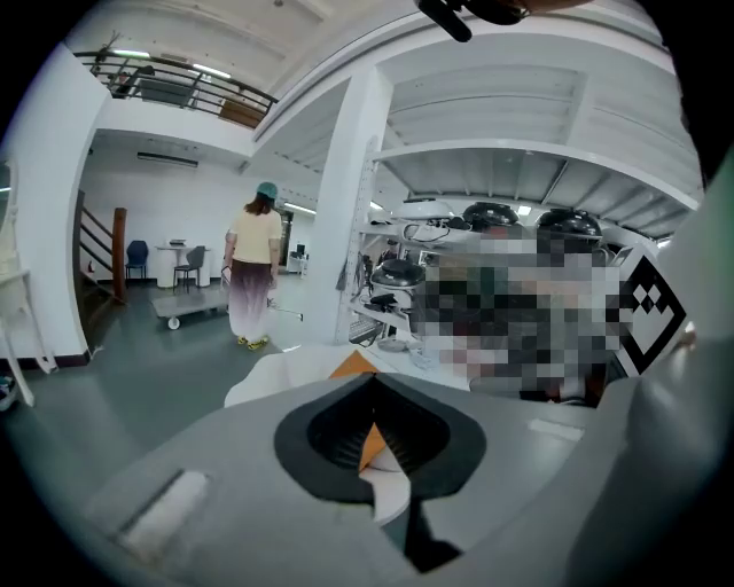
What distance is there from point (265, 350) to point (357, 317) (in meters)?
0.928

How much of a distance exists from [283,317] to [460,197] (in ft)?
9.011

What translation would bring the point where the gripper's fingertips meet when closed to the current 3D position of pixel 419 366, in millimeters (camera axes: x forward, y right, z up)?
(948, 318, -447)

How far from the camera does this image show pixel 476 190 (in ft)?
3.099

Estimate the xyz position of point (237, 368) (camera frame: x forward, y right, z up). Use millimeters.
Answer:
(1104, -1034, -620)

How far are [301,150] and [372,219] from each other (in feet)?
8.455

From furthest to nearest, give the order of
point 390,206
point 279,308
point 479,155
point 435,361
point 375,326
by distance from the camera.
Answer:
point 390,206
point 279,308
point 375,326
point 435,361
point 479,155

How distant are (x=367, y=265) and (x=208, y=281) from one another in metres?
3.448

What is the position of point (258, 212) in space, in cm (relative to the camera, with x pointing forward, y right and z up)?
(114.2, -85.6, 60.1)

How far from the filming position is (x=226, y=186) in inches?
97.34

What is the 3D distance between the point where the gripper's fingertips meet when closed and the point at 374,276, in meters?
0.827

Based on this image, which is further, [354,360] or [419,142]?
[419,142]

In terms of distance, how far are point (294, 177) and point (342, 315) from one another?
3640 mm

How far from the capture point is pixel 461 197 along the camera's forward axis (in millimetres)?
1045

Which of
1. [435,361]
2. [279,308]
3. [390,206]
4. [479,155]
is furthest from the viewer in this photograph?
[390,206]

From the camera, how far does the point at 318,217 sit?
37.15 inches

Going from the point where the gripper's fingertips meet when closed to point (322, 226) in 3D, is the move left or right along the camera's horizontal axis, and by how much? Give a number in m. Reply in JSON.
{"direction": "left", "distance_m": 0.269}

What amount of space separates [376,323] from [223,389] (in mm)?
1353

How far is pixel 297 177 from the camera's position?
3.143 meters

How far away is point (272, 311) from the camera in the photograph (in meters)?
2.699

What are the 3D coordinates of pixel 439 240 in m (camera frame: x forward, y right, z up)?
(0.619, 0.268, 0.191)

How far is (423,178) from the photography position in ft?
3.132

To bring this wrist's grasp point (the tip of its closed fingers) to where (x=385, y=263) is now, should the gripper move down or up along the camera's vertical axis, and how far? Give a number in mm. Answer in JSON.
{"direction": "up", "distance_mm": 204}

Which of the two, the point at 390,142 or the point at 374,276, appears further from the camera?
the point at 390,142

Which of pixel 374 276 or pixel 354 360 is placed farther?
pixel 374 276

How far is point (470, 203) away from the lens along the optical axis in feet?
3.364

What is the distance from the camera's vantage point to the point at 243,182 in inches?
106.80
